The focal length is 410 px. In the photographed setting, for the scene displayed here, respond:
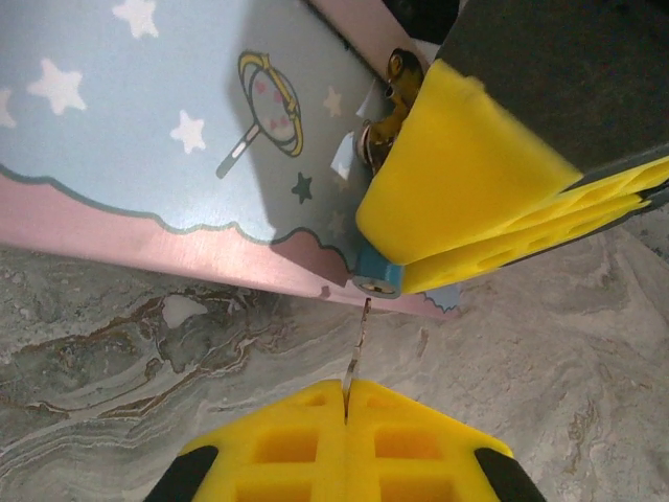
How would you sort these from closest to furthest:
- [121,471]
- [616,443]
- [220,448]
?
[220,448], [121,471], [616,443]

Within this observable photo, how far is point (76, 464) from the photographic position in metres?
0.150

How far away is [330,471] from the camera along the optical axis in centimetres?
5.9

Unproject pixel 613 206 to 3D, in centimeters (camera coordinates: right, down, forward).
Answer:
(5.9, -1.0, 8.7)

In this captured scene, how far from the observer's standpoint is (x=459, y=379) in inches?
10.14

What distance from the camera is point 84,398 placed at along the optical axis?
0.165 meters

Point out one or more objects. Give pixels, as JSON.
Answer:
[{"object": "key", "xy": [355, 350]}, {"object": "padlock", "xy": [378, 278]}]

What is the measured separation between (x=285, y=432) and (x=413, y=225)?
0.151ft

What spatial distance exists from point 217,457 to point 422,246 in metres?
0.053

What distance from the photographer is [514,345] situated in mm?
302

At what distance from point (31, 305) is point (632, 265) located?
1.933 feet

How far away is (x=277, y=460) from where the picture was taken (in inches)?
2.91

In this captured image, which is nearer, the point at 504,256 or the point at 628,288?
the point at 504,256

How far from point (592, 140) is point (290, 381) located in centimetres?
18.1

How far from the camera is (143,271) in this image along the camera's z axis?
21.4cm

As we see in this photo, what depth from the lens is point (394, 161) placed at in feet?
0.270

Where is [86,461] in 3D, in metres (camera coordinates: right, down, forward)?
(-0.095, 0.079, 0.152)

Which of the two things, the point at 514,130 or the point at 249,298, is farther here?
the point at 249,298
